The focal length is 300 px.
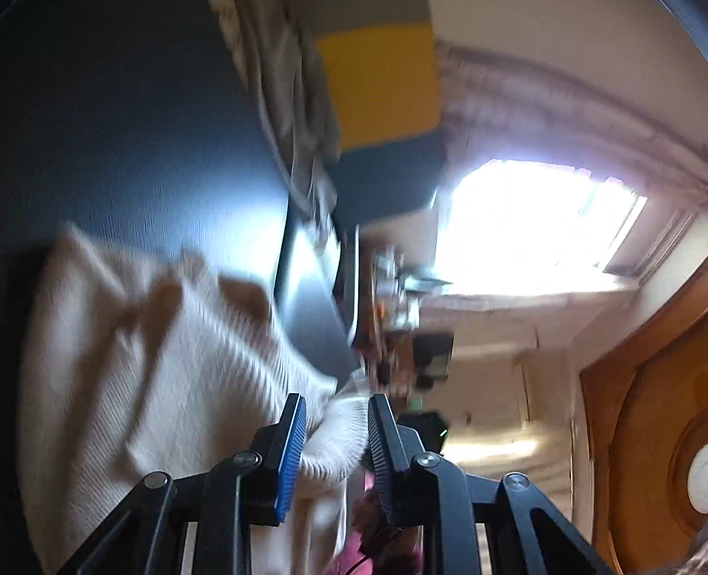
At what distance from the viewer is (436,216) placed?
155.0cm

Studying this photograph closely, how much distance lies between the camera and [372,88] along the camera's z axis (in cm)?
72.0

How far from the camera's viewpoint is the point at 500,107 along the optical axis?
2.706 feet

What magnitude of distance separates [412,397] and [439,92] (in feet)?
9.70

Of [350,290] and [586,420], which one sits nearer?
[350,290]

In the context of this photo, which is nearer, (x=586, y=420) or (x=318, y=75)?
(x=318, y=75)

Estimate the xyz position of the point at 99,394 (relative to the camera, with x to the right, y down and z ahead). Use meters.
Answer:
(-0.112, 0.044, 0.091)

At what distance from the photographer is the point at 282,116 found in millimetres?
544

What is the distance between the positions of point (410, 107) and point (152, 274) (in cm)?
90.1

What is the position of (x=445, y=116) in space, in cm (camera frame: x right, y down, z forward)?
(31.9, -60.0, 88.9)

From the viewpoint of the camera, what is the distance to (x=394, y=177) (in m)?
1.02

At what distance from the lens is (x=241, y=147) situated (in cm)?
26.9

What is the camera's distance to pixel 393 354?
2225mm

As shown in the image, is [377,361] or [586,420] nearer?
[377,361]

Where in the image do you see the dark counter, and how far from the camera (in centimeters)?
[114,142], 11.2 centimeters

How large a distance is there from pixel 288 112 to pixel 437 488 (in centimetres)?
67.8

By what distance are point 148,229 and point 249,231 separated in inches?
5.46

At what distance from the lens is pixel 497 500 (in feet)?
0.19
